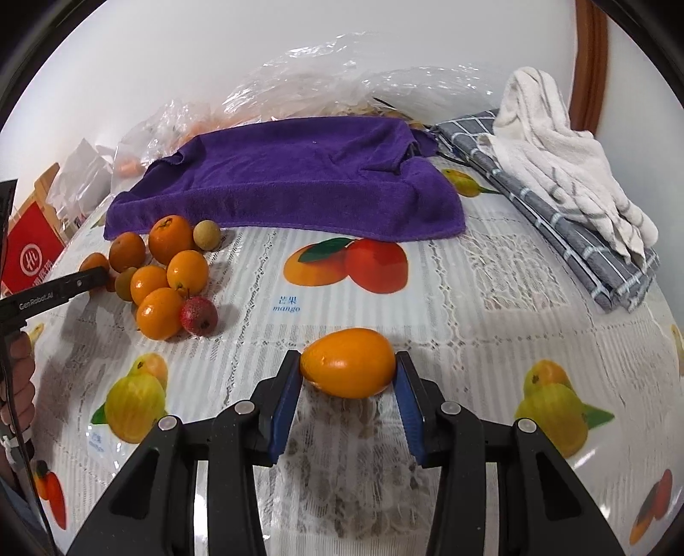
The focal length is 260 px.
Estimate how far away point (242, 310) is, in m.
0.157
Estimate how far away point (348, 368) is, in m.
0.100
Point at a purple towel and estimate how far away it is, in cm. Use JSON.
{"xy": [281, 159], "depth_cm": 29.2}
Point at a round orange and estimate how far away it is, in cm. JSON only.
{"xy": [172, 234], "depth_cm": 17.0}
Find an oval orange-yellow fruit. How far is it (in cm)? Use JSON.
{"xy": [352, 363], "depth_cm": 10.0}
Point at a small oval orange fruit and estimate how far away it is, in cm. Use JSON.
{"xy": [148, 279], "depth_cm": 14.5}
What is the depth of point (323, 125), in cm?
31.3
